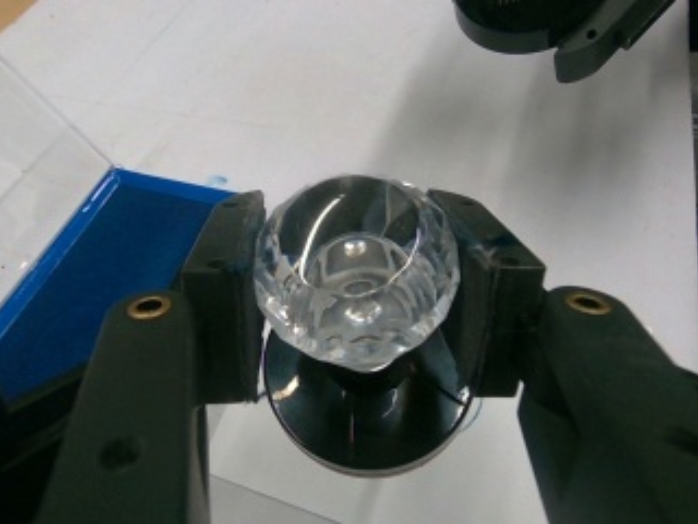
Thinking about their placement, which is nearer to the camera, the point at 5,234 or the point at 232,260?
the point at 232,260

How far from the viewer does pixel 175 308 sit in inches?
2.98

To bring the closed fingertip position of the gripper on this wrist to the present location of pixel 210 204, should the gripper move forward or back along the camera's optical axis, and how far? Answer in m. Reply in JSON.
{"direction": "forward", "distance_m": 0.120}

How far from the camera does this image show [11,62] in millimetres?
349

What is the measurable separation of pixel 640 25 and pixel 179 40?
29.7 centimetres

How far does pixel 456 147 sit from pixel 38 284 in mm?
216

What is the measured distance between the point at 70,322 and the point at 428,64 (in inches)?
9.66

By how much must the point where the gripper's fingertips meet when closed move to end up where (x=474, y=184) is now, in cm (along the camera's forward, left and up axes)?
(13.1, -6.4, 3.4)

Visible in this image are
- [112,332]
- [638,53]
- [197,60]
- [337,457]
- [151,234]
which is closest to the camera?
[112,332]

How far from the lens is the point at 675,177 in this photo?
0.231m

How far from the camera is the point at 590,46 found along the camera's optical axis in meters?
0.163

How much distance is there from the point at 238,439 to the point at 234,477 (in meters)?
0.013

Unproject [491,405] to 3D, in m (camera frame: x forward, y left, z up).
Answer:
(0.179, -0.053, -0.053)

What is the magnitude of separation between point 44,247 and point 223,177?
0.101m

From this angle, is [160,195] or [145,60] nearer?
[160,195]

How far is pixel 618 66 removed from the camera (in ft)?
0.917

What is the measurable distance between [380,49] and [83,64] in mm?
218

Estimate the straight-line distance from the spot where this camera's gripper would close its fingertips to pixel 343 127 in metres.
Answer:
0.178

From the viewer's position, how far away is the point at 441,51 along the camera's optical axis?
30.2 centimetres

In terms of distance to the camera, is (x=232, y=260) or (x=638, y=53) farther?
(x=638, y=53)

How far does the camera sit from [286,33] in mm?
331

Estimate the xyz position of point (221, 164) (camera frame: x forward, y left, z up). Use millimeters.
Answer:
(264, 72, 55)

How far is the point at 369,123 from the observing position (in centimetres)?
27.1

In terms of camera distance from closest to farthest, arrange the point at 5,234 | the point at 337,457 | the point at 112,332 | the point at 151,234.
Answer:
the point at 112,332, the point at 337,457, the point at 151,234, the point at 5,234

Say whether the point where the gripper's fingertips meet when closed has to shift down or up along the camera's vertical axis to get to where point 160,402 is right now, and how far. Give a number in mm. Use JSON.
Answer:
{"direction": "down", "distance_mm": 22}

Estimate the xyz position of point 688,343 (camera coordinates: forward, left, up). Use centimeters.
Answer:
(18.6, -12.8, -3.1)

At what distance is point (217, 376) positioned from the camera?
85 mm
